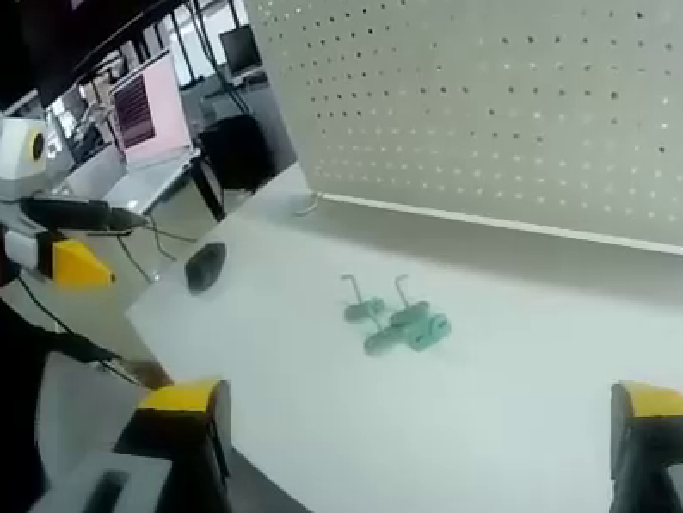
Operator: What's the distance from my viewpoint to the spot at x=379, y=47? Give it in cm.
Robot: I'd say 35.7 centimetres.
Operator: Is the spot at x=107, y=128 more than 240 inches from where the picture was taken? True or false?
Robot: False.
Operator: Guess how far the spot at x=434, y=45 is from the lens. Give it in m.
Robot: Roughly 0.317 metres from the viewpoint.
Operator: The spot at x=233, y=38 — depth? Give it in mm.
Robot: Looks like 2547 millimetres.
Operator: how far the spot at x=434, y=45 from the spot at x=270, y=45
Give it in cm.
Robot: ~26.1 centimetres
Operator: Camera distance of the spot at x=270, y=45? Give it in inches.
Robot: 18.1 inches or so.
